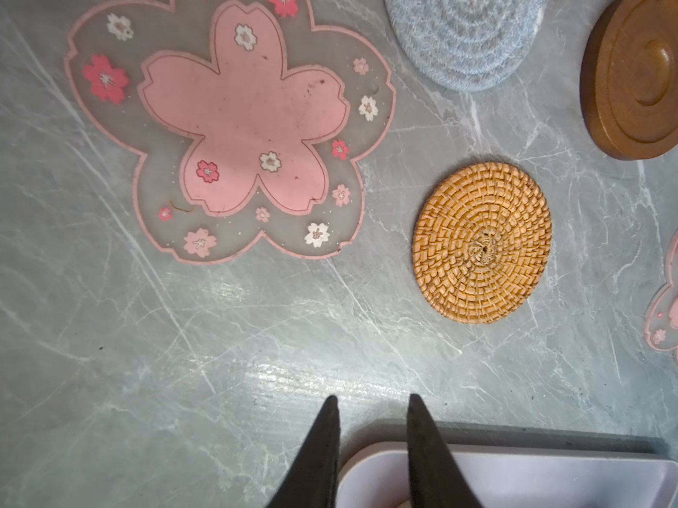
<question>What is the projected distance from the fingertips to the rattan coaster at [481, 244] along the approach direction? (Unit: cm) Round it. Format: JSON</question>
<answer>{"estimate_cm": 11}</answer>
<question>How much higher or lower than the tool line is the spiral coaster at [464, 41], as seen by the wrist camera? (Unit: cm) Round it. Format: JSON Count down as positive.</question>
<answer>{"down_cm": -12}</answer>
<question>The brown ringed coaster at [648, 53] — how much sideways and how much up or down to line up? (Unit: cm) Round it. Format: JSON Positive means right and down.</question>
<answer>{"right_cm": 19, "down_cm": -11}</answer>
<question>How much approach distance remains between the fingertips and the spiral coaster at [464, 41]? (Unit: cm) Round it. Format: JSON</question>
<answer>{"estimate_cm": 14}</answer>
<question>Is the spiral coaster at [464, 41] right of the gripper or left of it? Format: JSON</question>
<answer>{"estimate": "right"}</answer>
